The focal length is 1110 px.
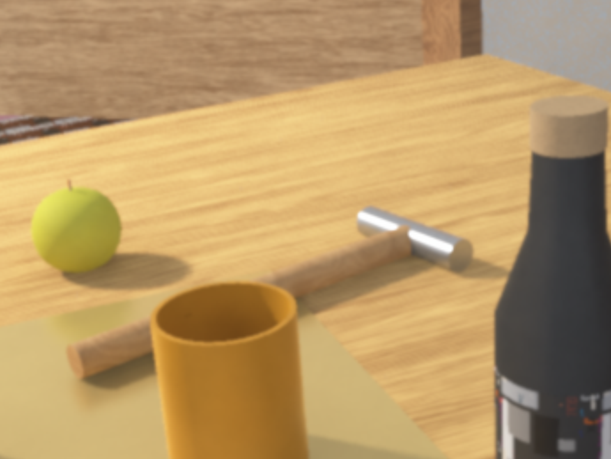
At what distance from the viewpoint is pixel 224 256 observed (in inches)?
37.07

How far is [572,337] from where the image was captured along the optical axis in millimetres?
461

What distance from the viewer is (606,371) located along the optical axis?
0.467 m

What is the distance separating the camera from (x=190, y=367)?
1.903ft

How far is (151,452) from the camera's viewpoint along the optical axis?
2.161 ft

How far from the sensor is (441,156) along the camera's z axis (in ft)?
3.762

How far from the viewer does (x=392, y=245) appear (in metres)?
0.885

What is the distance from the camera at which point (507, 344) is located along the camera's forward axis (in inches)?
18.85

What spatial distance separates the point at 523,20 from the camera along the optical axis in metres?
1.454
